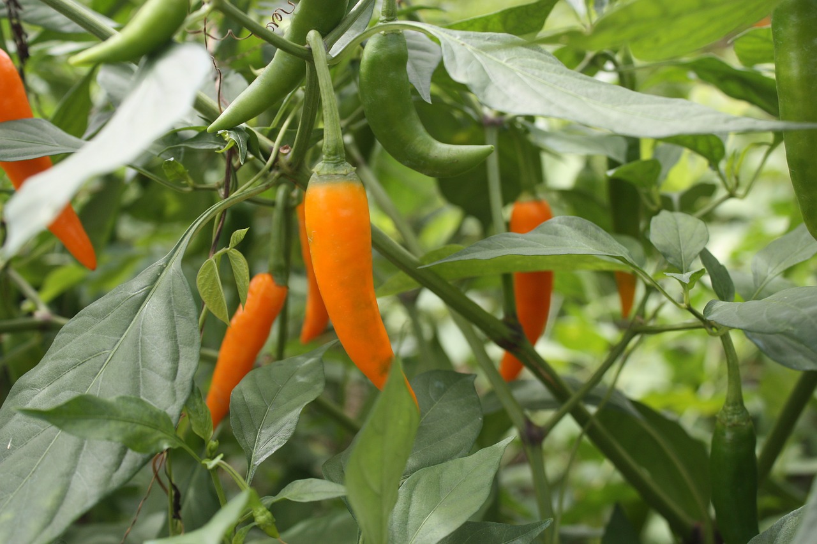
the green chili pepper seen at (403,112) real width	1.5cm
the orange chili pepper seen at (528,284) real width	1.6cm
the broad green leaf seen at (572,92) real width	4.5cm
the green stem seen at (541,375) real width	0.7cm
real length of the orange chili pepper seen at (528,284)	7.9cm
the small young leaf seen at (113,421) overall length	4.3cm
